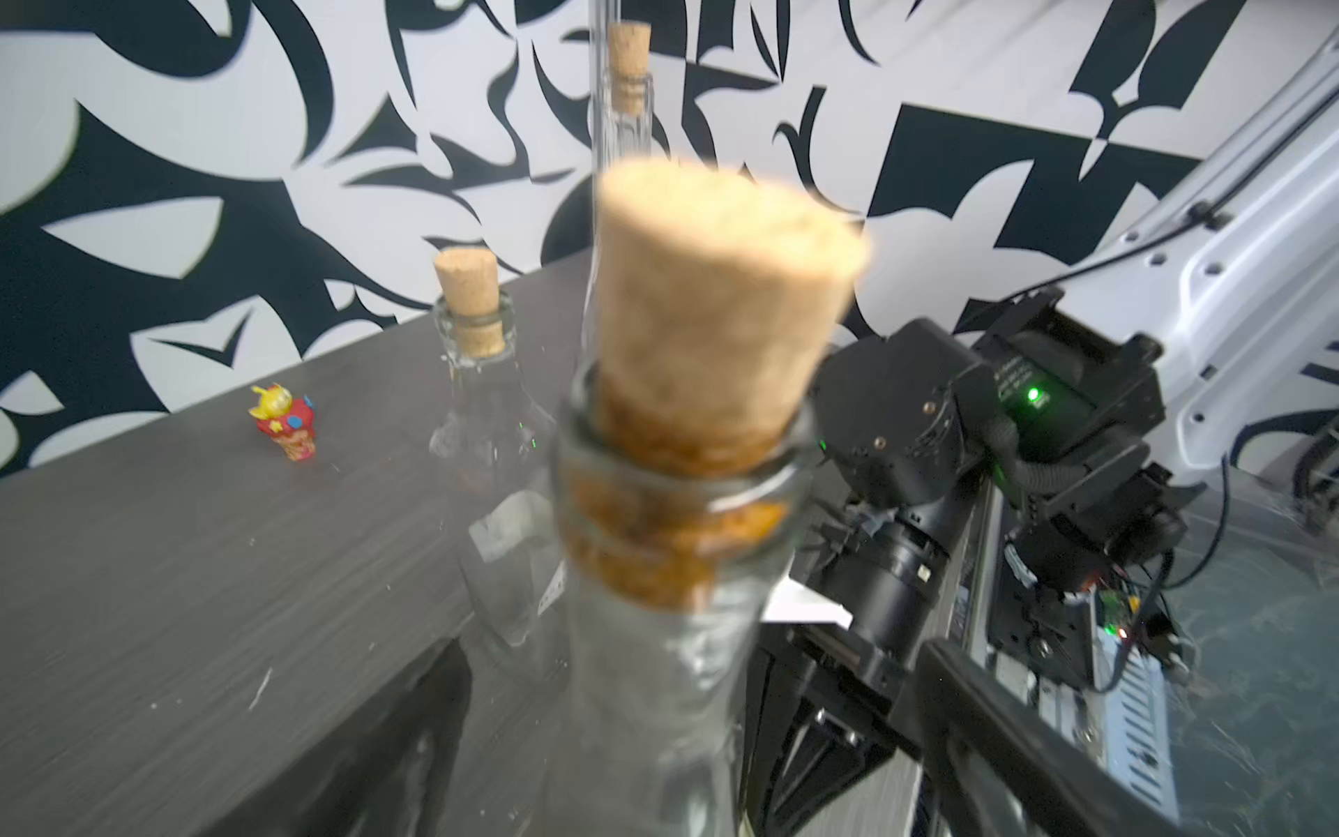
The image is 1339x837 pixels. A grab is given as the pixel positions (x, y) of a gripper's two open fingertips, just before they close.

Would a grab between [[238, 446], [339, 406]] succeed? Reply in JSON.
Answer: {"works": true}

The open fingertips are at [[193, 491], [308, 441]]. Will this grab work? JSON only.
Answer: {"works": false, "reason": "misses"}

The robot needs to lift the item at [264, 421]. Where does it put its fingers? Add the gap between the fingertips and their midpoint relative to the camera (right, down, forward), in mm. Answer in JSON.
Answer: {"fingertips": [[253, 425], [327, 422]], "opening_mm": 58, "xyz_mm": [-351, 18, 419]}

